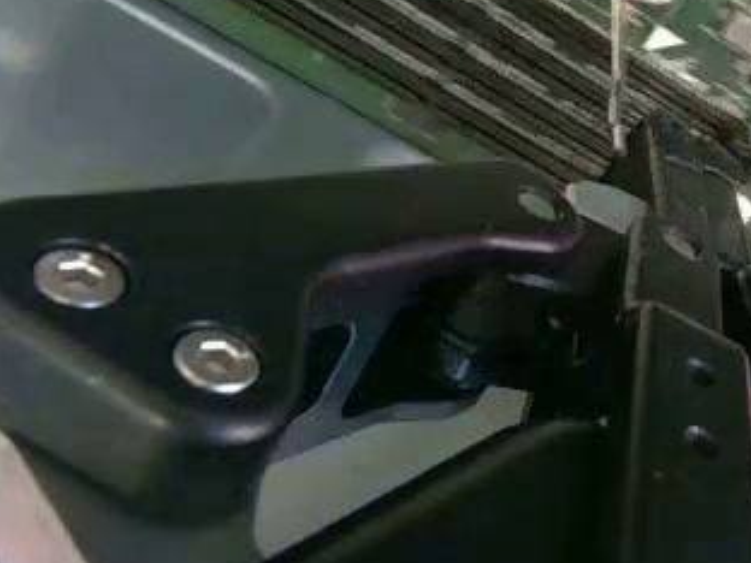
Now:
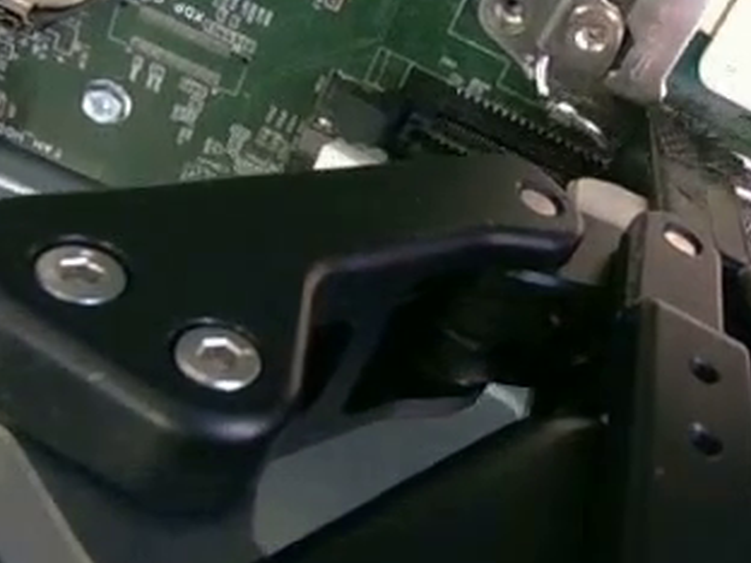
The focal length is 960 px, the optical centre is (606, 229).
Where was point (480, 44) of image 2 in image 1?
out of view
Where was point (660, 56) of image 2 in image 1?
out of view
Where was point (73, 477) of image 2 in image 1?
on the gripper
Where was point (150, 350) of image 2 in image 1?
on the gripper
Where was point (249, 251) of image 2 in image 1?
on the gripper
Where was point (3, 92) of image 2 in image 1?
out of view
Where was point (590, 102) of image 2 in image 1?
out of view
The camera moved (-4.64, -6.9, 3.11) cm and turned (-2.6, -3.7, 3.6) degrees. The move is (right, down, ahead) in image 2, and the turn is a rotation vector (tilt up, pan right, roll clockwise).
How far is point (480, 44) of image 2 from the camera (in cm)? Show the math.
Same point in image 1: out of view, so can't triangulate
Depth by eye ≈ 15.3 cm
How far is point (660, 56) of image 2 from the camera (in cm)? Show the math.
Same point in image 1: out of view, so can't triangulate
Depth by eye ≈ 14.6 cm
